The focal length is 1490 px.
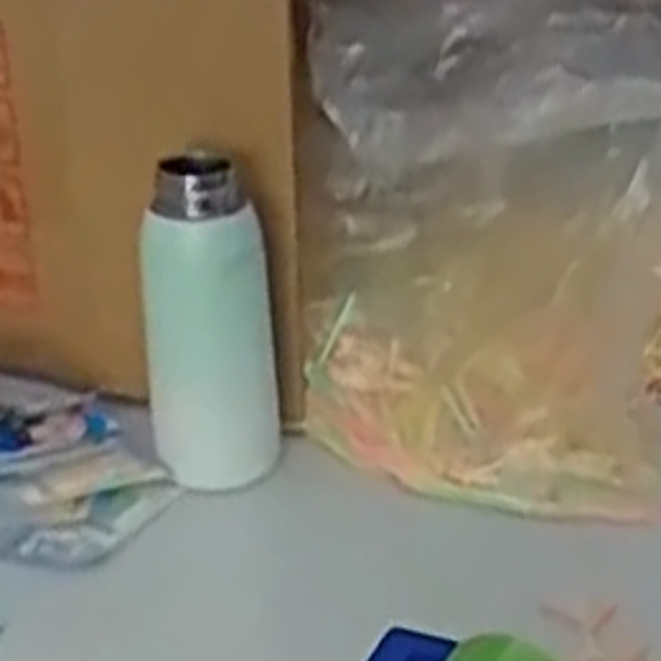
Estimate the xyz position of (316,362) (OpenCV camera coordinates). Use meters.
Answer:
(-0.007, 0.018, 0.818)

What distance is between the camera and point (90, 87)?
0.806m

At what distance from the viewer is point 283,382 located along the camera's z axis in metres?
0.810

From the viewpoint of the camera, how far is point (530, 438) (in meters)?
0.785

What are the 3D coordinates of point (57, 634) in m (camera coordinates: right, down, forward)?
(-0.125, 0.140, 0.691)

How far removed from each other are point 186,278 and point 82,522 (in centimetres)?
13.1

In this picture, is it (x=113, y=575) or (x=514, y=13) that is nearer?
(x=113, y=575)

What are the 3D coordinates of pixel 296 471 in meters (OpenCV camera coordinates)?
(-0.018, 0.076, 0.800)

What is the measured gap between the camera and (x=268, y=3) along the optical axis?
740 mm

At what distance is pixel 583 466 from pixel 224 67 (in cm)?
27.4

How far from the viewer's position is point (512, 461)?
2.543ft

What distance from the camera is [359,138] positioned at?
32.09 inches

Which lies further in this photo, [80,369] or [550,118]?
[80,369]

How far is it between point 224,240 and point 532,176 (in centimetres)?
18.5

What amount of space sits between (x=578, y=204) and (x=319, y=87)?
0.503 feet

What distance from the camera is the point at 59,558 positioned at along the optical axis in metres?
0.740

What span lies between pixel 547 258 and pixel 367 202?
110 mm

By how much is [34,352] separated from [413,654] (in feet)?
1.396

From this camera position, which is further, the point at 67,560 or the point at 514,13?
the point at 514,13

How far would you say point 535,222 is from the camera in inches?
33.08

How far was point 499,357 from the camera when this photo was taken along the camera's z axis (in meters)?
0.848
